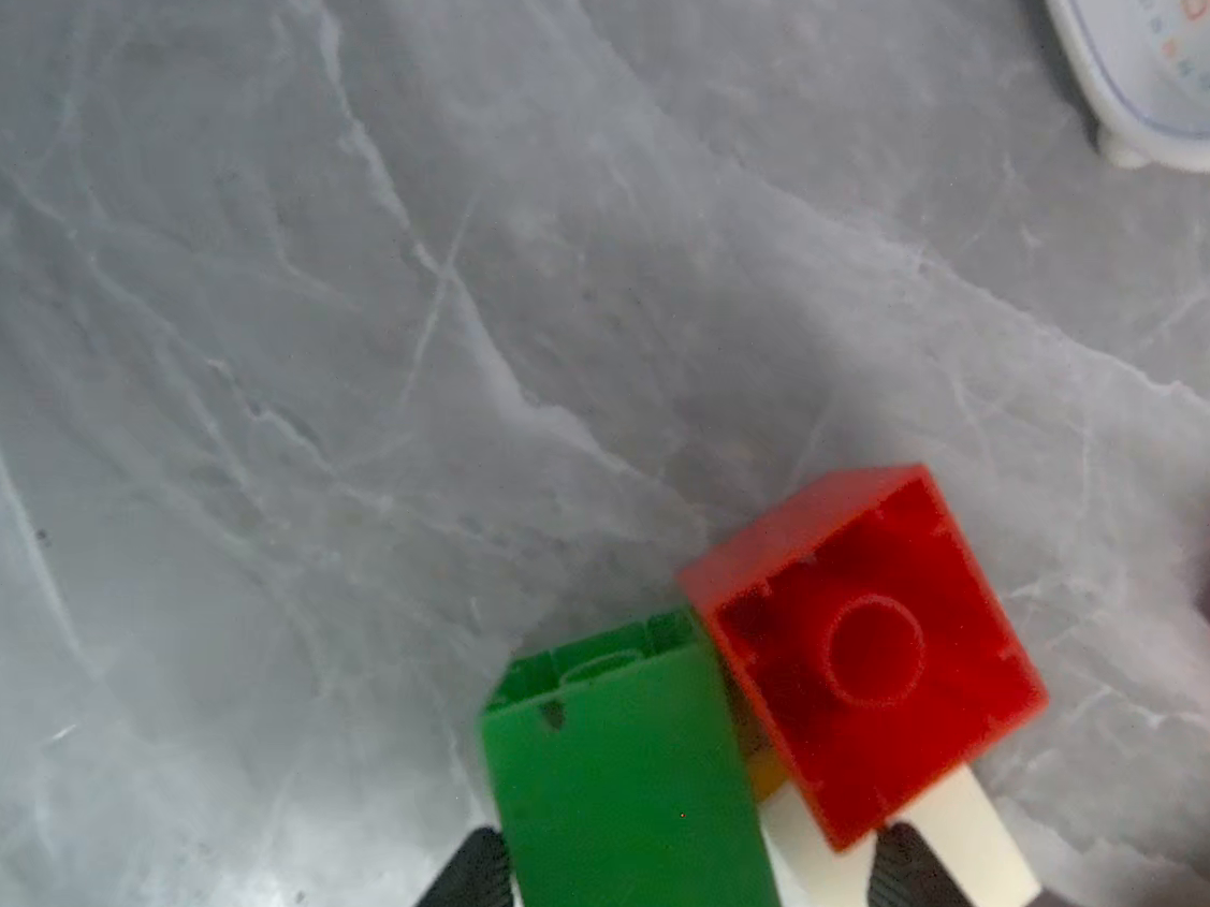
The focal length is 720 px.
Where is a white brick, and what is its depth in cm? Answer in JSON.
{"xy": [979, 832], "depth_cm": 11.2}
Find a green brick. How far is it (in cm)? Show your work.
Pixel: (636, 832)
Edge pixels: (510, 855), (752, 789)
Span in the image = sqrt((752 - 510)^2 + (855 - 789)^2) = 251 px
True span: about 3.1 cm
Depth = focal length * true span / span in the image = 720 * 3.1 / 251 = 8.9 cm
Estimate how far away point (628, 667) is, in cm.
9.4
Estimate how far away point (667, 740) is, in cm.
9.2
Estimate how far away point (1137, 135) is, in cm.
12.2
